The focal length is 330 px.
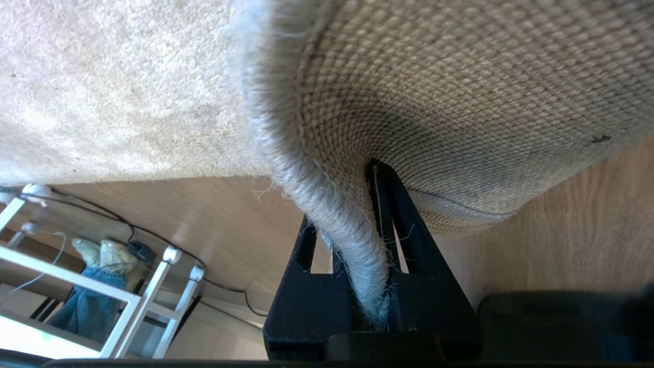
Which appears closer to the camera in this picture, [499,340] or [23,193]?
[499,340]

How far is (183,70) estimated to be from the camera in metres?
0.292

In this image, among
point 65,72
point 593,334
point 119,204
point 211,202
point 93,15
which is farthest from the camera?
point 119,204

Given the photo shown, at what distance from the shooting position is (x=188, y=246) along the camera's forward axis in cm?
91.5

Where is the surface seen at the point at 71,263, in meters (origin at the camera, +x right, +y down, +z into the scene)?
(-1.187, 0.339, 1.527)

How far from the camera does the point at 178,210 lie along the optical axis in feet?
2.202

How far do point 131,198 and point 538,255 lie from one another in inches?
29.07

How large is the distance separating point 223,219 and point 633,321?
65.5 centimetres

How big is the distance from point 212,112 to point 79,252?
133.1 centimetres

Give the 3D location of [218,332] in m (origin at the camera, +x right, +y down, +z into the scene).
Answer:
(-0.707, 0.927, 2.159)

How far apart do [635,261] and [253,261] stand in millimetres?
723

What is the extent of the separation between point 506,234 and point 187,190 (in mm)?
485

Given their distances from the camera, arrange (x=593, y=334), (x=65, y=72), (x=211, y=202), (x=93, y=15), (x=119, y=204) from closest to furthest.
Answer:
(x=93, y=15), (x=65, y=72), (x=593, y=334), (x=211, y=202), (x=119, y=204)

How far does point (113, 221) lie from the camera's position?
904 millimetres

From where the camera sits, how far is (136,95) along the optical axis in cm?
34.7

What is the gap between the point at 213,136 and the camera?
37.3cm

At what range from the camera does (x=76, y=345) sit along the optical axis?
0.873 meters

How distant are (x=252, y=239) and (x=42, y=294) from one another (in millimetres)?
1821

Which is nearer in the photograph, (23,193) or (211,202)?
(211,202)

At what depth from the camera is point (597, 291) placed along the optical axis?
0.451 meters

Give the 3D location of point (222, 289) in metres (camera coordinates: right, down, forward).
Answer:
(-0.454, 0.430, 1.437)

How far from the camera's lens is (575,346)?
450mm
